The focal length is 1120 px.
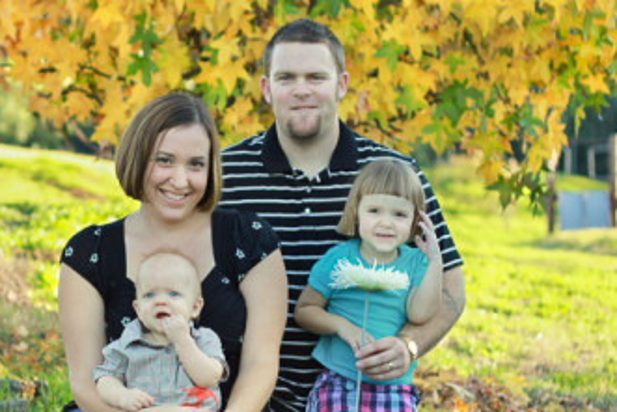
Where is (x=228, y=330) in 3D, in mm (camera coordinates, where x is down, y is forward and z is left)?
(471, 4196, 302)

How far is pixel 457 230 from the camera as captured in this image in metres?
24.5

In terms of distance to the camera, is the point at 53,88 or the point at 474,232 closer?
the point at 53,88

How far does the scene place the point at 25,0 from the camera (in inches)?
241

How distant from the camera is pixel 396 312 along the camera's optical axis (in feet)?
14.5

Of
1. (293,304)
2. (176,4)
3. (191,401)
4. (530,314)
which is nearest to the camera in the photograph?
(191,401)

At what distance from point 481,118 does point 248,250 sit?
3050 millimetres

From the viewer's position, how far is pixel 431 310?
4436 millimetres

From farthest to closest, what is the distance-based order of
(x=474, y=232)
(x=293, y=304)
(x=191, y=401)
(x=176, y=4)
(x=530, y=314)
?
(x=474, y=232)
(x=530, y=314)
(x=176, y=4)
(x=293, y=304)
(x=191, y=401)

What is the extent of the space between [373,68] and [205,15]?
1.03 m

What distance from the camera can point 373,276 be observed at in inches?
167

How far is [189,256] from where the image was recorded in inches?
165

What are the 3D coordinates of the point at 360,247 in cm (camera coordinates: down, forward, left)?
(16, 451, -21)

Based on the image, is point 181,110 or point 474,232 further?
point 474,232

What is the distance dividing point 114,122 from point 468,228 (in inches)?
781

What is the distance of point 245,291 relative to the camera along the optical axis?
13.8 ft

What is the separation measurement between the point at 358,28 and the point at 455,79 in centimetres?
78

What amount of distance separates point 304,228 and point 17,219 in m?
9.40

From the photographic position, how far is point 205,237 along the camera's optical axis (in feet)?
13.9

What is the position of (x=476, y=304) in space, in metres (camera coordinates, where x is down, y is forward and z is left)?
(1.15, 13.13, -1.93)

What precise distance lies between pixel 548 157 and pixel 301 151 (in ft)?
9.10

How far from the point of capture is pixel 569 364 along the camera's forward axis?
382 inches
